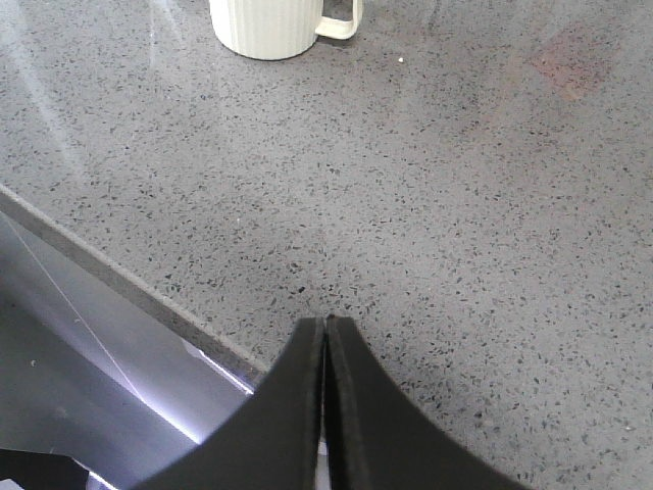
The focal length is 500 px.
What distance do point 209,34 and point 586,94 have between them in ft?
0.872

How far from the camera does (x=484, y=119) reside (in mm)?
329

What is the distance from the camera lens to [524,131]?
12.84 inches

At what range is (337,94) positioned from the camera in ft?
1.088

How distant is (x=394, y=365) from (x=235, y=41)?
0.234m

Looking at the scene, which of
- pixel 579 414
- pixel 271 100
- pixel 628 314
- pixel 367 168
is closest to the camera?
pixel 579 414

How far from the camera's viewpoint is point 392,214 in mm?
278

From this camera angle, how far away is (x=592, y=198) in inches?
11.69

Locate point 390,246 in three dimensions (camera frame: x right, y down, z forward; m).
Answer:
(0.035, 0.007, 0.266)

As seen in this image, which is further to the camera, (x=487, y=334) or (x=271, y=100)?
(x=271, y=100)

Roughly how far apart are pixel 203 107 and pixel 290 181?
0.261ft

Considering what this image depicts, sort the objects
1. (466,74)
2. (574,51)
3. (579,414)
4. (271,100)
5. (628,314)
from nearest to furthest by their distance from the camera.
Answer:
(579,414) < (628,314) < (271,100) < (466,74) < (574,51)

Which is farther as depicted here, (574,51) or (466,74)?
(574,51)

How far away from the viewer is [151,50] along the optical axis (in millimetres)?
341

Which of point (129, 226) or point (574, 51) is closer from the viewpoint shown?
point (129, 226)

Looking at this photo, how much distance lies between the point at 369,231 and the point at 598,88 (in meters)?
0.214

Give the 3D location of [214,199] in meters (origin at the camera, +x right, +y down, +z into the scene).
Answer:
(-0.059, -0.018, 0.275)

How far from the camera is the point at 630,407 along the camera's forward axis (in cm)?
22.5

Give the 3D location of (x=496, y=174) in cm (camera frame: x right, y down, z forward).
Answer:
(10.4, -3.5, 30.3)

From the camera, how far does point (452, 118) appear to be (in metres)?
0.328

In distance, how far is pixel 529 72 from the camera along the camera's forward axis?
0.360 metres

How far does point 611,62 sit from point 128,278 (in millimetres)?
365

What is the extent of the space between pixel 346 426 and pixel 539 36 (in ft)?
1.295
